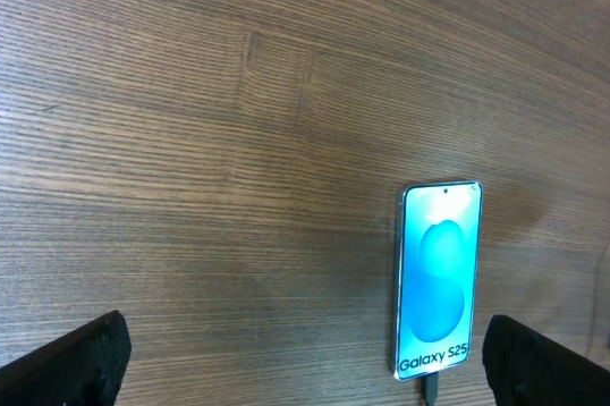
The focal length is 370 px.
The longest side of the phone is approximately 0.146m.
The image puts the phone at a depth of 0.258m.
